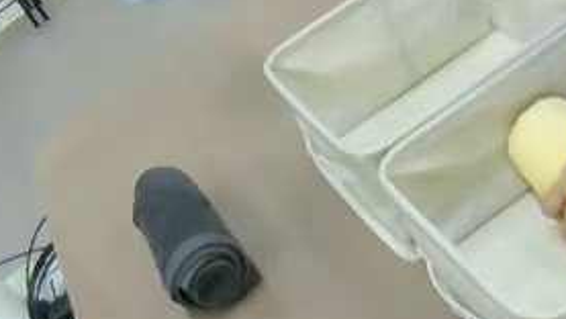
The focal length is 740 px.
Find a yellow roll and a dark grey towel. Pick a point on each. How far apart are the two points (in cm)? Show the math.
Yellow roll: pixel (550, 129), depth ≈ 58.9 cm
Dark grey towel: pixel (205, 266), depth ≈ 69.0 cm
Offset across the image ≈ 32.2 cm
Depth offset = 69.0 − 58.9 = 10.1 cm
Total distance = √(offset across the image² + depth offset²) = √(32.2² + 10.1²) = 33.7 cm
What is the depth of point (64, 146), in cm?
106.5
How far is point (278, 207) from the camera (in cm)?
79.9
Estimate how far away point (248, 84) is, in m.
0.963
